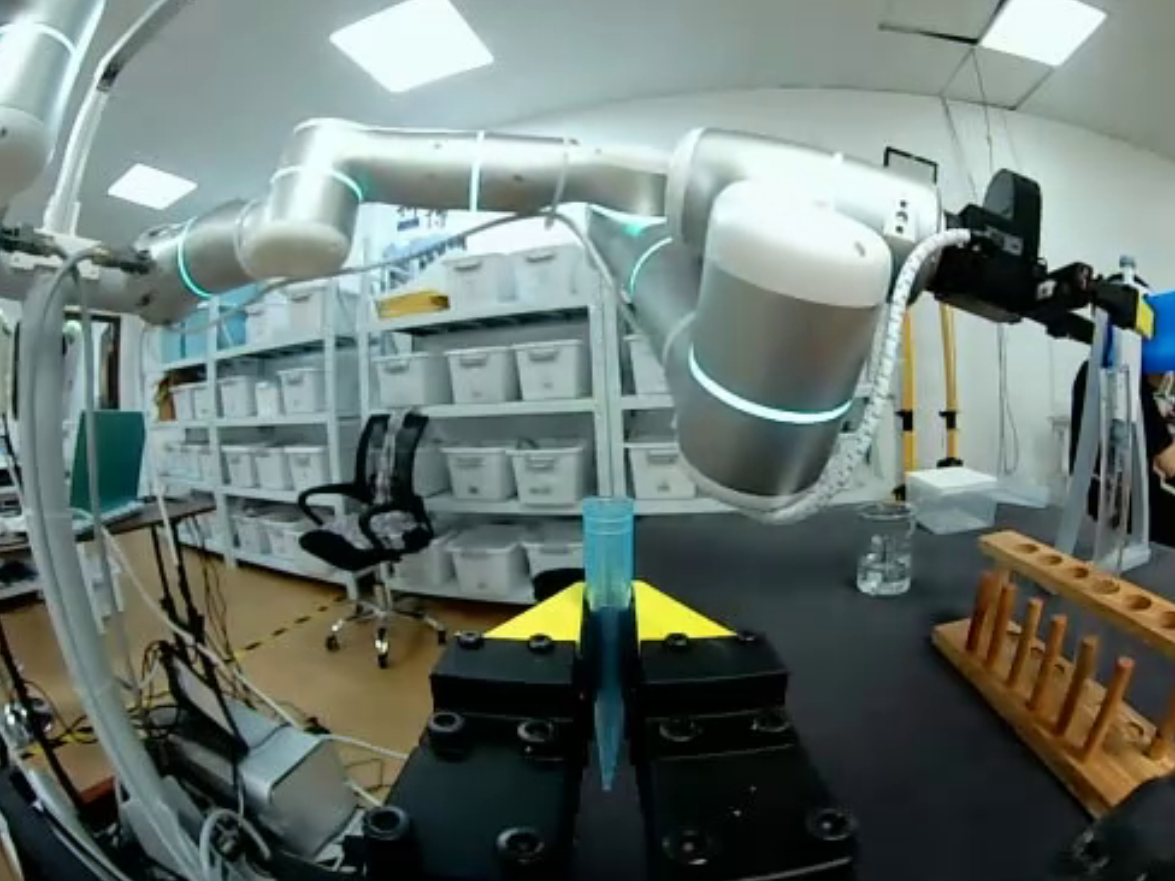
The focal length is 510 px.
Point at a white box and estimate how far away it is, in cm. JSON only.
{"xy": [550, 369], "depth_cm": 204.7}
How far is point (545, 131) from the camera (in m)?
2.58
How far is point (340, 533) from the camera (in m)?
1.71
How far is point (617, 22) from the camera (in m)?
1.84
